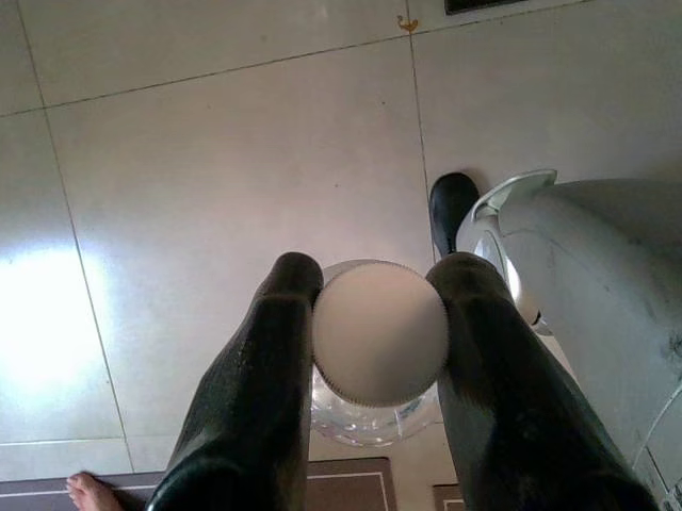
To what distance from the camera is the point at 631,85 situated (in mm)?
569

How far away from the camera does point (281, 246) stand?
0.668 meters

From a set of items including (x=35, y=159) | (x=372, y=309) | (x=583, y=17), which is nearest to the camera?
(x=372, y=309)

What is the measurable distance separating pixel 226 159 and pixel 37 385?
0.562 m

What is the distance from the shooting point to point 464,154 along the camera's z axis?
612 mm

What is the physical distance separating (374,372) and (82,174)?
29.86 inches

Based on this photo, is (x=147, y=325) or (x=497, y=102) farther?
(x=147, y=325)

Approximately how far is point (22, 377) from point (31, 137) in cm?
43.4

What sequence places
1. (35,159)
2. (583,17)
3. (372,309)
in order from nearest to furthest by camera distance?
(372,309), (583,17), (35,159)

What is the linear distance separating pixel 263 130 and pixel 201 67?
0.129m

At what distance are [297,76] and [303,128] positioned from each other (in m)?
0.073

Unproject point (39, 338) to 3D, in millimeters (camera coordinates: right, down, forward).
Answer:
(-541, 149, 767)

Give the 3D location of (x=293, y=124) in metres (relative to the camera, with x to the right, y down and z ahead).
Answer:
(-0.074, -0.189, 0.630)

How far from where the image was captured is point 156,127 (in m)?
0.657

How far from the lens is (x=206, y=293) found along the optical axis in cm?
70.2

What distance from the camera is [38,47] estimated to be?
661mm

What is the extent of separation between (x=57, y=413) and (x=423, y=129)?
818 millimetres

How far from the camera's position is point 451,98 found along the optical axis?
0.598 metres

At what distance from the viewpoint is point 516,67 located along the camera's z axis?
58.0cm

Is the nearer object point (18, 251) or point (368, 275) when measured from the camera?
point (368, 275)

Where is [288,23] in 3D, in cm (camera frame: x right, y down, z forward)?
(-7.9, -32.3, 60.7)

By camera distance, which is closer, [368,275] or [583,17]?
[368,275]

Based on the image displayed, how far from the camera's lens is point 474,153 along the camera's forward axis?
1.999ft
